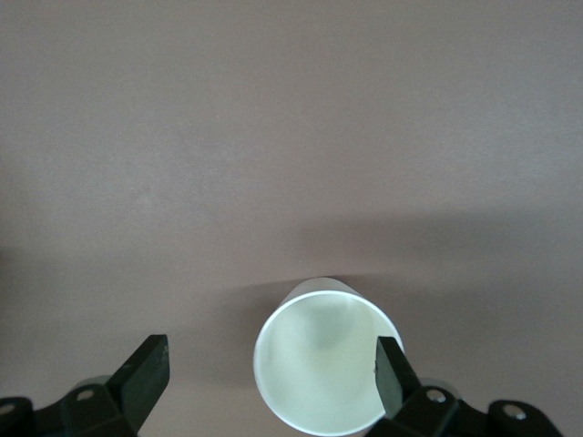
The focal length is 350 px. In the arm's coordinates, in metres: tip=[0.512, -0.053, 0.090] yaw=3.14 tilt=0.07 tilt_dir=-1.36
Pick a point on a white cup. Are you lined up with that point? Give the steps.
White cup: pixel (314, 354)
Going straight down, the gripper lands at: (282, 305)
Gap right in the image ≈ 0.022 m
Gap up in the image ≈ -0.035 m
Image right, in the arm's axes = (cos(yaw), sin(yaw)) = (cos(3.14), sin(3.14)) = (-1.000, 0.002)
Image up, in the arm's axes = (-sin(yaw), cos(yaw)) = (-0.002, -1.000)
Move = gap right × image right + gap up × image up = 0.022 × (-1.000, 0.002) + (-0.035) × (-0.002, -1.000) = (-0.022, 0.035) m
New position = tip + move = (0.512, -0.053) + (-0.022, 0.035) = (0.490, -0.018) m
Length of the move = √((-0.022)² + 0.035²) = 0.041 m
Lined up (within 0.02 m)? 0.041 ≥ 0.02, so no
